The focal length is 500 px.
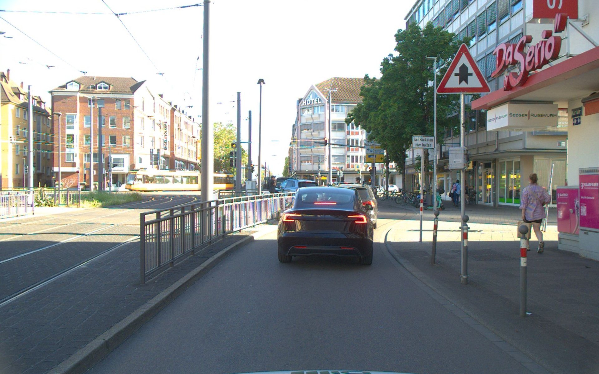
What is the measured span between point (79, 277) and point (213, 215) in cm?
404

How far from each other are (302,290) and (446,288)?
212cm

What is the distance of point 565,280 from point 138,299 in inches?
247

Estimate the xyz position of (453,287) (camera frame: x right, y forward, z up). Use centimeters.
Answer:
(219, 740, -144)

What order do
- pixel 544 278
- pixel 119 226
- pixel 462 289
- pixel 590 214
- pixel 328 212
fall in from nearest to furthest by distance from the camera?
pixel 462 289, pixel 544 278, pixel 328 212, pixel 590 214, pixel 119 226

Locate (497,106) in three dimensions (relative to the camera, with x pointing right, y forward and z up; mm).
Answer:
(4817, 12575, 1841)

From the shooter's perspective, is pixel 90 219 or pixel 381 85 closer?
pixel 90 219

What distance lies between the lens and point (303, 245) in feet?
29.6

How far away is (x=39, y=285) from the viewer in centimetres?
716

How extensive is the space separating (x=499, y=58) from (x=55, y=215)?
701 inches

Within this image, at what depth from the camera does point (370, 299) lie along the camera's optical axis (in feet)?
22.2

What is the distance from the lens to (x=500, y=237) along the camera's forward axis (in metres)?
14.1

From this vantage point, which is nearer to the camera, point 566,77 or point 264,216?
point 566,77

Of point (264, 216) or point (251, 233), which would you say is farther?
point (264, 216)

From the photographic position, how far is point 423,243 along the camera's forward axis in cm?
1261

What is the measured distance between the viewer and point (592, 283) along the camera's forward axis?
7.53 m

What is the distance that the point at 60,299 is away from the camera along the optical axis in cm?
606

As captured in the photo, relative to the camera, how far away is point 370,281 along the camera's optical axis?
26.4 ft

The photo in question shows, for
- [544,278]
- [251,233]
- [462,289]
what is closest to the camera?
[462,289]

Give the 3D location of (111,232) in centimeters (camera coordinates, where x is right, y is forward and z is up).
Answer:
(-543, 1418, -130)

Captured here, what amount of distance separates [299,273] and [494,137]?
1131 inches

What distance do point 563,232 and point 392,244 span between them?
389 centimetres

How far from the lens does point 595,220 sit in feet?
32.4
